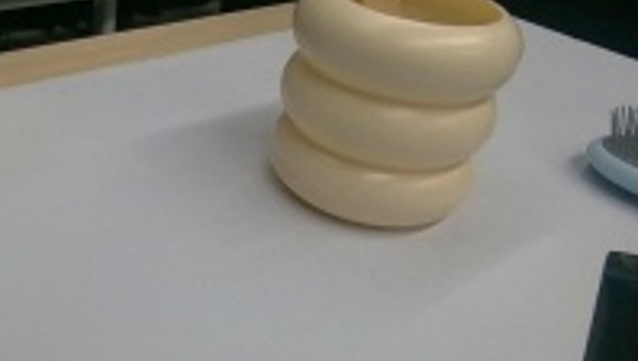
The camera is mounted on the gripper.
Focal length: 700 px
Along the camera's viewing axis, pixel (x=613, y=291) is 90 mm out.
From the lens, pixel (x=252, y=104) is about 444 mm away.
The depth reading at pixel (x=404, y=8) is 373 mm.
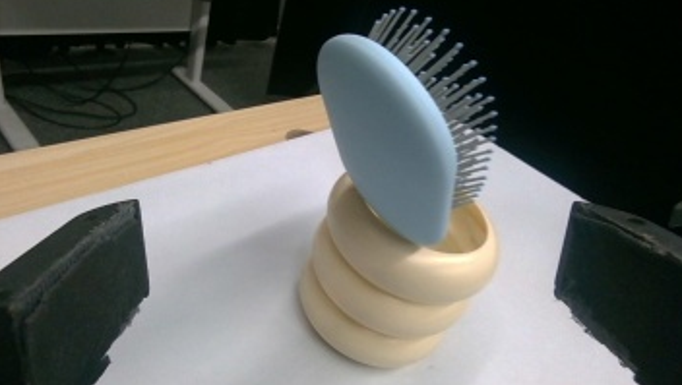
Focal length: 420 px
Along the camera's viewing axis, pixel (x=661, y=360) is 72 mm out.
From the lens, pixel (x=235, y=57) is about 2179 mm away.
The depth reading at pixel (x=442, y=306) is 234 mm.
